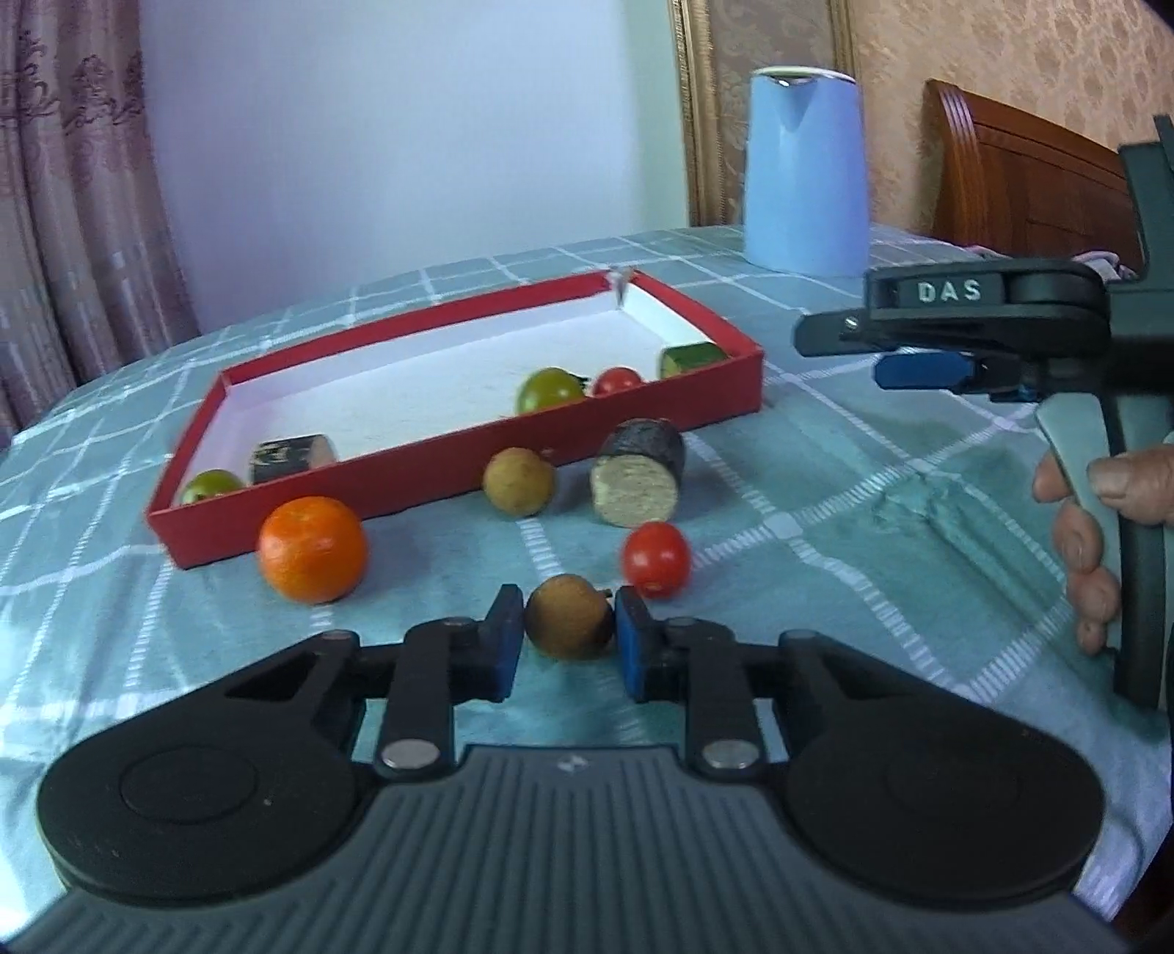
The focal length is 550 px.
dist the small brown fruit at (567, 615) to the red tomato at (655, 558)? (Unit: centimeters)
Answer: approx. 4.2 cm
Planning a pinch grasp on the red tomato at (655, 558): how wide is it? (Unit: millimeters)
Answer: approx. 23 mm
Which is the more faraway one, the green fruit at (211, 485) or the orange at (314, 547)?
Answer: the green fruit
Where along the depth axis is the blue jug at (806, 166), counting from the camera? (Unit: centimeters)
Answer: approx. 45.5 cm
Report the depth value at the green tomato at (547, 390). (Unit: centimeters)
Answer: approx. 25.8 cm
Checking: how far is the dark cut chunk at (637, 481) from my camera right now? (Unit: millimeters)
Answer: approx. 203 mm
